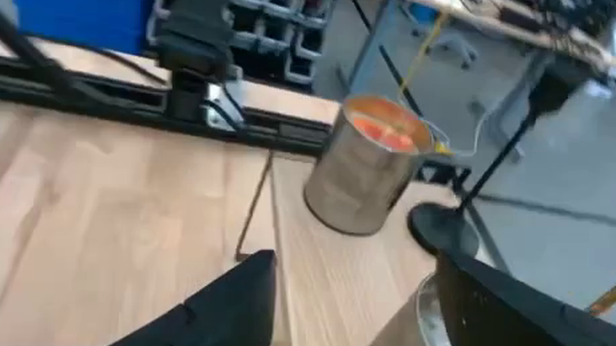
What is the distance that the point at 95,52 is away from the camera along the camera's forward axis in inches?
27.04

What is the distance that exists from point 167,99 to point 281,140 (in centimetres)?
16.9

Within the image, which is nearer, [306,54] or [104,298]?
[104,298]

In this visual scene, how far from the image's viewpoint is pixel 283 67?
7.604 feet

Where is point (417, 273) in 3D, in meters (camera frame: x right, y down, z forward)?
(0.087, 0.080, 0.340)

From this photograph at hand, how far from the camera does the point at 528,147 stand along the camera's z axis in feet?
9.907

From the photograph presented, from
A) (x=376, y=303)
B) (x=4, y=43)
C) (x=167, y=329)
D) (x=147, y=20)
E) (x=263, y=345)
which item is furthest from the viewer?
(x=147, y=20)

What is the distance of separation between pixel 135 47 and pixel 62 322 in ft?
6.319

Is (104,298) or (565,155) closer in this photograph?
(104,298)

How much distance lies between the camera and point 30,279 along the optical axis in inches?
15.27

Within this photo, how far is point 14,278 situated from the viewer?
383mm

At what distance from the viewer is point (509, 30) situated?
88.18 inches

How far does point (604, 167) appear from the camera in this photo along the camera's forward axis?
10.489 feet

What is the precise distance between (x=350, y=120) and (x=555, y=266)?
2.221 m

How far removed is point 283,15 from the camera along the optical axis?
212.4 cm

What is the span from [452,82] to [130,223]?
3.384m

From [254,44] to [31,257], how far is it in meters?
1.948

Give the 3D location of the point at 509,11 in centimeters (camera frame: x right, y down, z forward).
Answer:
(107.4, -85.9, 230.9)

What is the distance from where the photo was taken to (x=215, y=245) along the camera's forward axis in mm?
485

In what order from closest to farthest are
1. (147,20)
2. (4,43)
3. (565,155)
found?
1. (4,43)
2. (147,20)
3. (565,155)

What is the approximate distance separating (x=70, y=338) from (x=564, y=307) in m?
0.397

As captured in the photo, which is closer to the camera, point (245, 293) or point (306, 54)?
point (245, 293)

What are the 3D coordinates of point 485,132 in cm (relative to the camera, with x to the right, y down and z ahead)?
(123.3, -27.7, 299.0)
